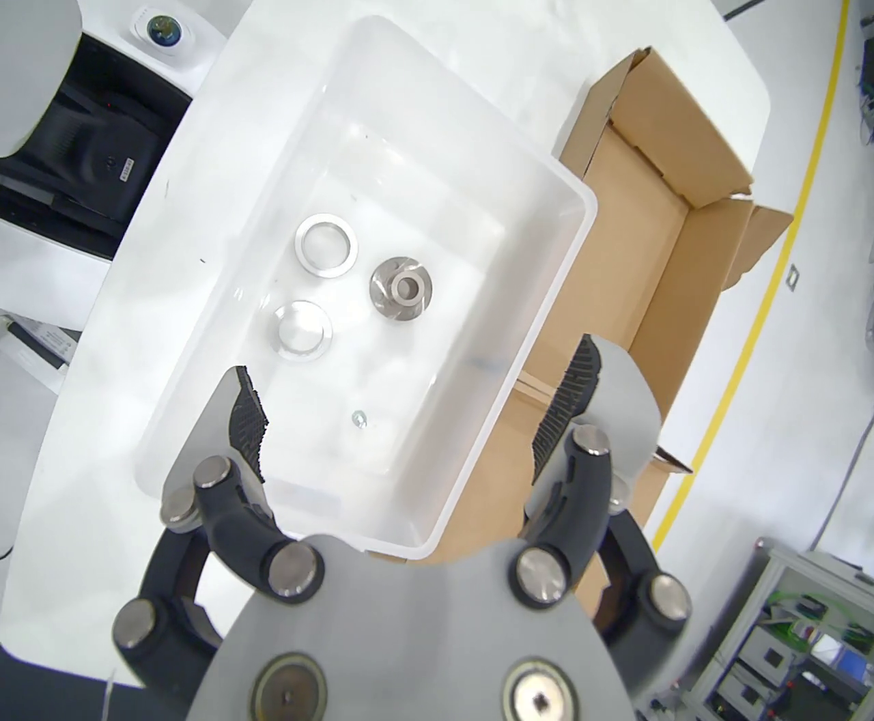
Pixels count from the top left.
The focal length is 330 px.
A grasp on the round cap requires a jaw opening of about 0.04 m.
The camera sees the flanged hub at a depth of 0.28 m.
Relative to the camera, the bench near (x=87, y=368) sits at a depth of 0.23 m.
